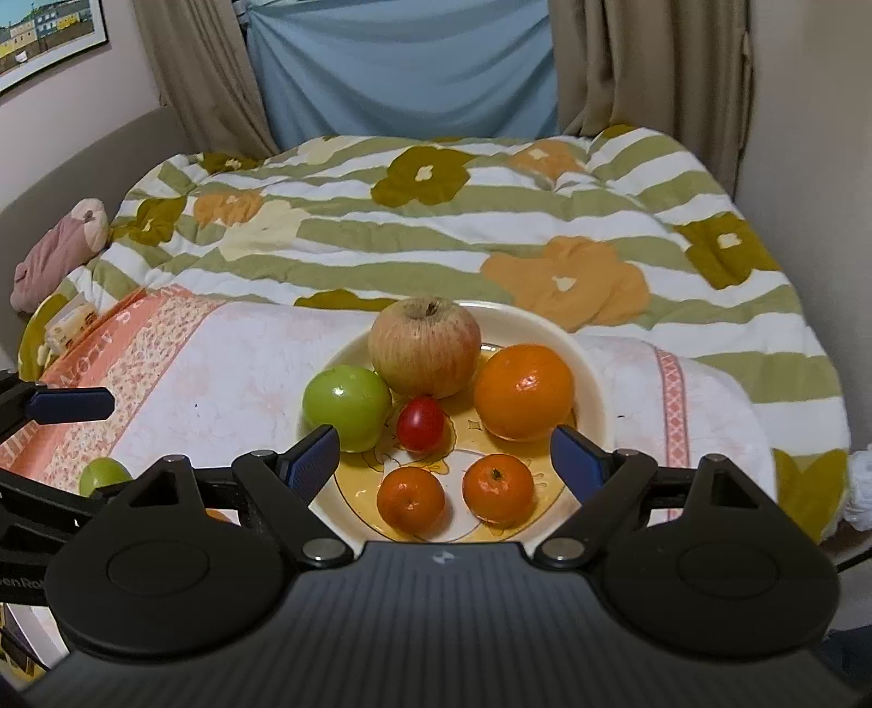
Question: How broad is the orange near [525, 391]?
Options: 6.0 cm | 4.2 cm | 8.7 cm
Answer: 6.0 cm

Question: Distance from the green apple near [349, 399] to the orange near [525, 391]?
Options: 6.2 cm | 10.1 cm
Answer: 10.1 cm

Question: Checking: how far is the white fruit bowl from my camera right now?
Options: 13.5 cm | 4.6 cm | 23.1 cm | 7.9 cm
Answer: 23.1 cm

